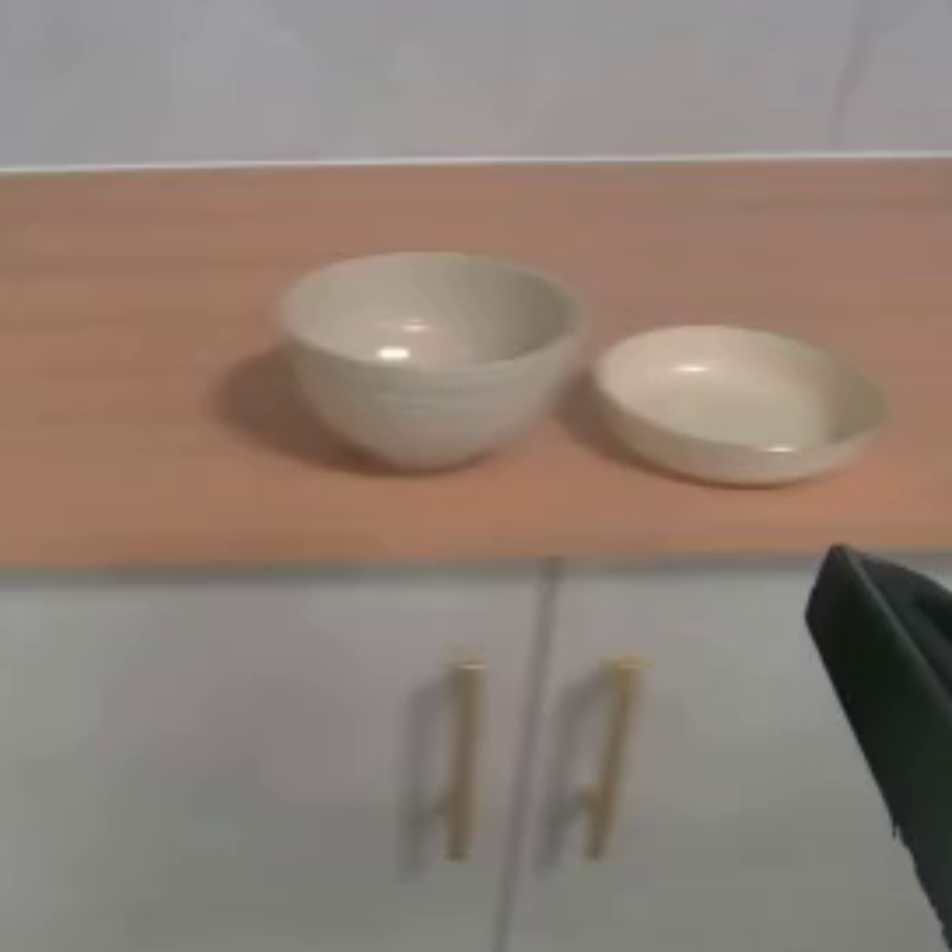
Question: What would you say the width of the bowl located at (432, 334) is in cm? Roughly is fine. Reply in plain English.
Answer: I'd estimate 12 cm.

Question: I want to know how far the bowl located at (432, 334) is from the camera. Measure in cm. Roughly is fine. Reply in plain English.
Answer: About 60 cm from the camera.

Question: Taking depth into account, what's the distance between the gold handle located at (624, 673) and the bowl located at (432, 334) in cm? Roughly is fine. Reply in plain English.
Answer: Best guess: 20 cm.

